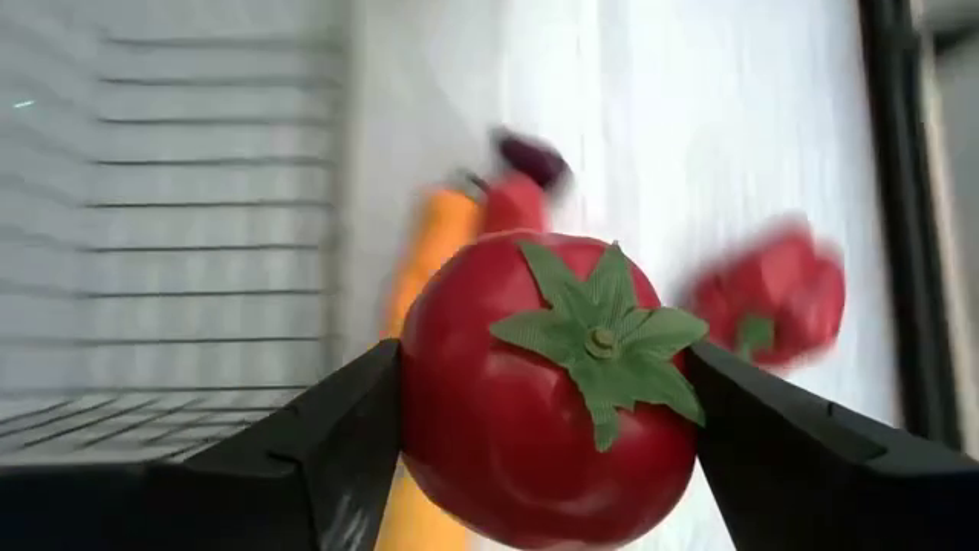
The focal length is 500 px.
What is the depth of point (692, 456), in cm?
8.9
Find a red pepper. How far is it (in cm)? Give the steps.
Pixel: (770, 297)
Edges: (745, 252), (811, 353)
Span in the image = √((811 − 745)² + (353 − 252)²) = 121 px
Actual span ≈ 6.2 cm
Distance = focal length × actual span / span in the image = 500 × 6.2 / 121 = 25.6 cm
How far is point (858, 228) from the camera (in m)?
0.316
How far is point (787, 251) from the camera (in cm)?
25.4
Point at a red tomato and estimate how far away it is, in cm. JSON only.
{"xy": [505, 461], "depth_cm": 8.2}
